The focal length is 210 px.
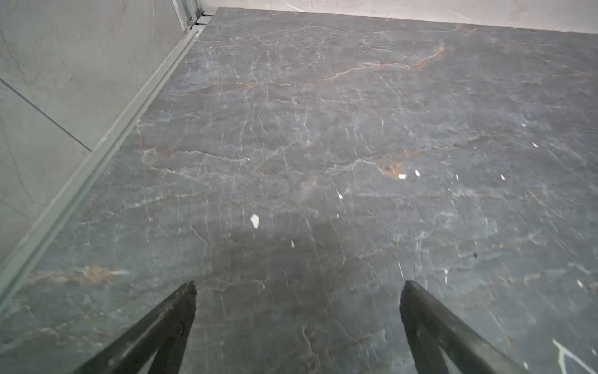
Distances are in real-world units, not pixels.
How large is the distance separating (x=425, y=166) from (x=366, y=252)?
3.73 inches

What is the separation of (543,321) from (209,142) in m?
0.275

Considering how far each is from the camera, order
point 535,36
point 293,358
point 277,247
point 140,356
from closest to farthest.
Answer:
point 140,356 < point 293,358 < point 277,247 < point 535,36

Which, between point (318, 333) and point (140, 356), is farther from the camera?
point (318, 333)

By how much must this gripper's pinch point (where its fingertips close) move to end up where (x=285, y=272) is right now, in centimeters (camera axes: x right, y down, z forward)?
(-0.9, 1.0, 5.0)

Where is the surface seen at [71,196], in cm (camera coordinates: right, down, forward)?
(-20.2, 1.3, 18.6)

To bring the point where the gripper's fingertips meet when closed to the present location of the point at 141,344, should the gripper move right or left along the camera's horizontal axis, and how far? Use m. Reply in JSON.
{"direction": "left", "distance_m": 0.049}

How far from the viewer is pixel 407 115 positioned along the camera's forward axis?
0.218 meters

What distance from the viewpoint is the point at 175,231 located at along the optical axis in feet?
0.525

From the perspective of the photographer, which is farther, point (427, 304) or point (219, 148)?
point (219, 148)

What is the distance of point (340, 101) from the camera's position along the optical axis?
23.0 cm

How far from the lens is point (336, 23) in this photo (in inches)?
12.39

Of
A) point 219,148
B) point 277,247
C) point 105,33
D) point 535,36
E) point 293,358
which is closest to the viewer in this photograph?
point 293,358

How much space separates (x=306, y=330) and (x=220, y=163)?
0.141 meters

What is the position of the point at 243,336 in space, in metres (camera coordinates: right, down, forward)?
(-0.034, 0.089, 0.128)

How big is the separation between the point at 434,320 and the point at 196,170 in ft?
0.613

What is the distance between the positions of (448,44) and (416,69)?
78 mm

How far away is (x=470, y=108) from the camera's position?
0.727 ft

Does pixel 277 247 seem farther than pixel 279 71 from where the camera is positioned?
No

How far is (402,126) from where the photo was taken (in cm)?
21.0

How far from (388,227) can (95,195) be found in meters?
0.242

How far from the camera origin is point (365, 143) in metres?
0.200

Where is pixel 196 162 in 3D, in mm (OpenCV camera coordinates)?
(-94, -15, 191)

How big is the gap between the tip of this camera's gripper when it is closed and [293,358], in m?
0.054

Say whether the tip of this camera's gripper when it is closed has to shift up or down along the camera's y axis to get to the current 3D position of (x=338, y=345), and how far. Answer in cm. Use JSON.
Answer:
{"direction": "down", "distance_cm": 4.2}

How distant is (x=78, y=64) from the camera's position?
0.220 meters

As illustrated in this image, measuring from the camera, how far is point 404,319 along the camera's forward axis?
95mm
